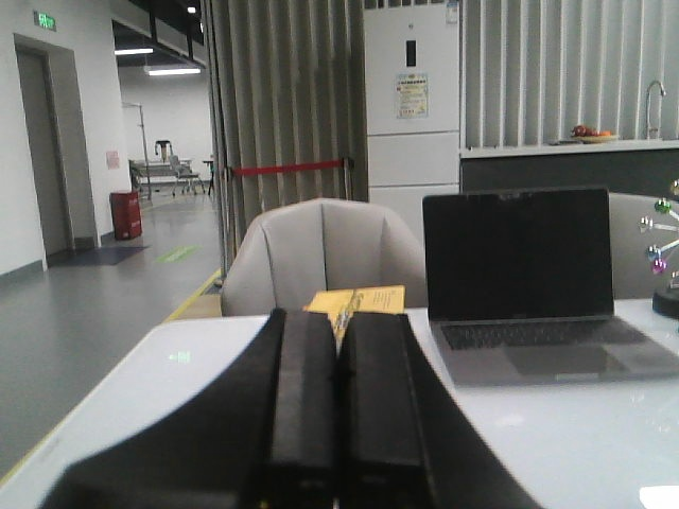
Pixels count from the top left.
- Under 10 cm from the camera, the point at (459,425)? Reply YES or NO.
- YES
- How far does the camera sit from the point at (300,417)?
- 8.1 cm
- Which one is more in the foreground, the point at (392,473) or the point at (432,139)?
- the point at (392,473)
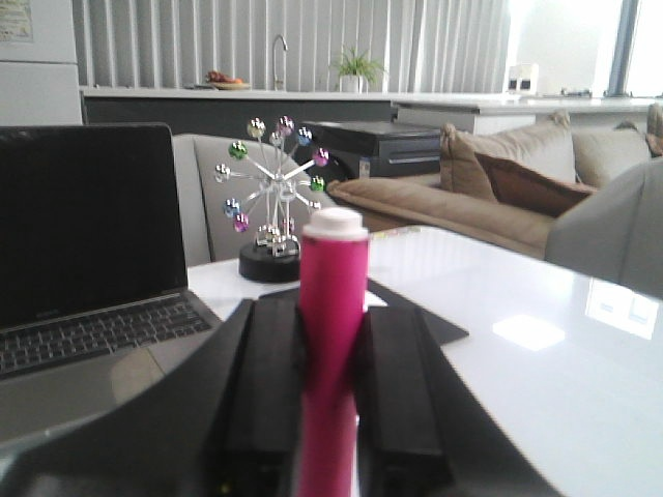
- Under 3.1 cm from the camera, the point at (174,431)? Reply YES or NO.
- NO
- How far does the camera sit from the point at (458,393)?
- 8.5 cm
- Which one is more in the foreground, the point at (7,438) or the point at (577,299)?
- the point at (7,438)
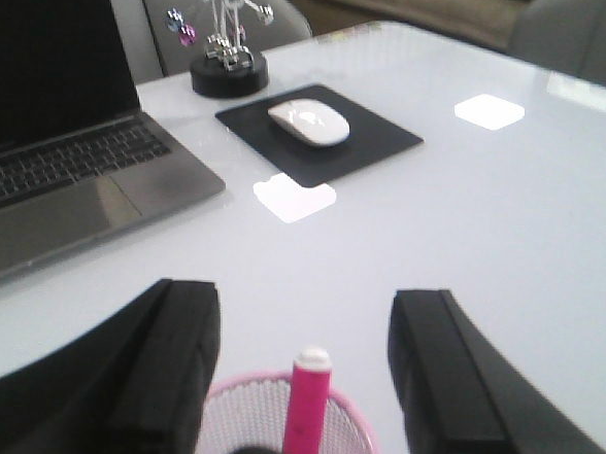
- Under 90 cm from the camera, the point at (591,202)? Reply YES or NO.
- YES
- How far does the camera sit from the point at (427,57)?
- 75.3 cm
- Which one is more in the foreground, the point at (244,268) or the point at (511,167)?
- the point at (244,268)
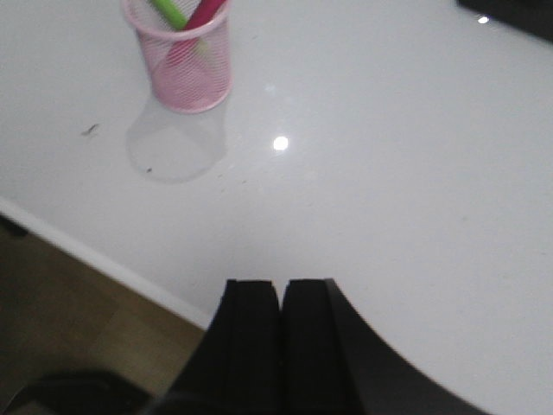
- Under 20 cm from the camera, the point at (199,167)? Reply YES or NO.
- NO
- How far does the camera sit from the point at (550,105)?
- 43.7 cm
- Which one is more in the foreground, the point at (172,151) or the point at (195,313)?
- the point at (195,313)
